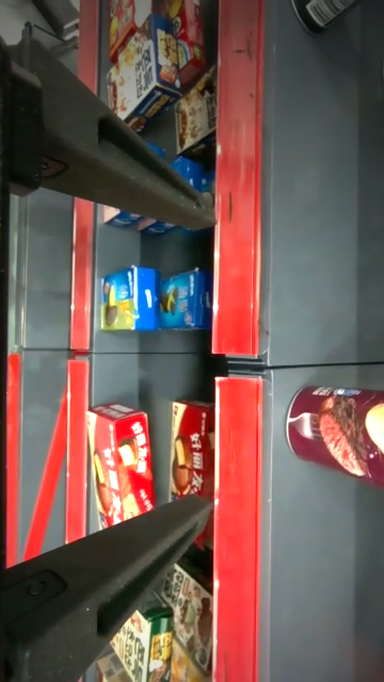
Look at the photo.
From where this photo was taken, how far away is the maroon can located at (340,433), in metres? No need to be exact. 0.26 m.
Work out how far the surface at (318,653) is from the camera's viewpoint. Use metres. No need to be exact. 0.31 m.
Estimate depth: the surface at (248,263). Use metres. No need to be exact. 0.29 m.
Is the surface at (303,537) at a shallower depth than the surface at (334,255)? Yes.
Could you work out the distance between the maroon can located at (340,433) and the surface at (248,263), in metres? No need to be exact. 0.15 m.
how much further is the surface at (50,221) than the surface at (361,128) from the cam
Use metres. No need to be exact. 0.45 m.
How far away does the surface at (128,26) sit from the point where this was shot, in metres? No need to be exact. 0.53 m.
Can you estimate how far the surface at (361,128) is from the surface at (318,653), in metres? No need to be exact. 0.53 m.
